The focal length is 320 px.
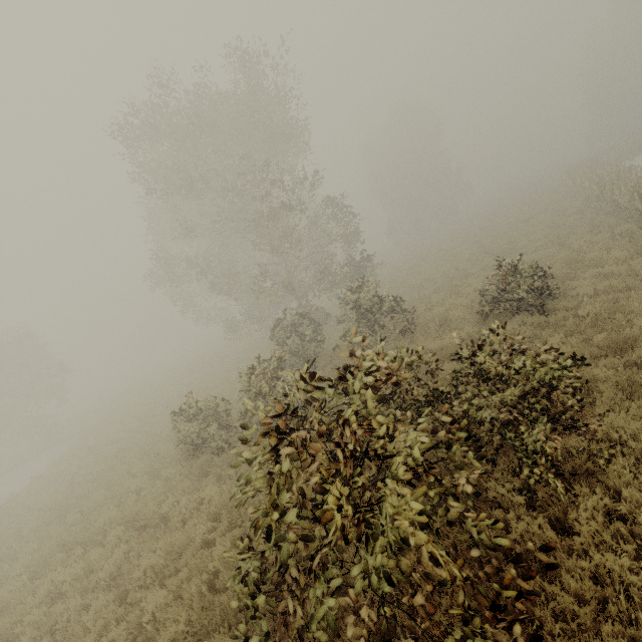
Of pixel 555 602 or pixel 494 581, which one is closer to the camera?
pixel 494 581

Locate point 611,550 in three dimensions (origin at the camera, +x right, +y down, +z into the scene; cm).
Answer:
(338, 267, 374)

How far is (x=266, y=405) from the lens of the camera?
1027cm

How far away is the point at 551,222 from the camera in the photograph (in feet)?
61.6

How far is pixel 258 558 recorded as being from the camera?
12.3 ft

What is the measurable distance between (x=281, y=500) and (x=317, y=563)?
770mm

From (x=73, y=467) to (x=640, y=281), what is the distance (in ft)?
82.6

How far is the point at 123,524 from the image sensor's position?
30.1 feet

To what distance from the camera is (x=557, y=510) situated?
4.46 m

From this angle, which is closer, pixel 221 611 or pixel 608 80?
pixel 221 611

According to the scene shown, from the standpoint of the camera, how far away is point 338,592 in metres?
4.35

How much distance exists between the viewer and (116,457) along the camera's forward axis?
1528 centimetres

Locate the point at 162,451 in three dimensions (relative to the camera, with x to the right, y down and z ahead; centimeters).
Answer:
(-652, 537, 1316)

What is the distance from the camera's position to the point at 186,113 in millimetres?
17562

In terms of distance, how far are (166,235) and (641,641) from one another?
31909 millimetres

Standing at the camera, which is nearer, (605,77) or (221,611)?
(221,611)

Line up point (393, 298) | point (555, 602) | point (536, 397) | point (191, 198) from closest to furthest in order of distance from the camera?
point (555, 602) → point (536, 397) → point (393, 298) → point (191, 198)

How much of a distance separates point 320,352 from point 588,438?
37.0ft

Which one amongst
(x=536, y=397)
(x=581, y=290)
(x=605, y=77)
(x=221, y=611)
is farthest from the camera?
(x=605, y=77)

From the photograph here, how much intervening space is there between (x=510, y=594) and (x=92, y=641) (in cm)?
723

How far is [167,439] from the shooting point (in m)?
15.5

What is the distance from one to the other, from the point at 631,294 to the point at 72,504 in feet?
64.9
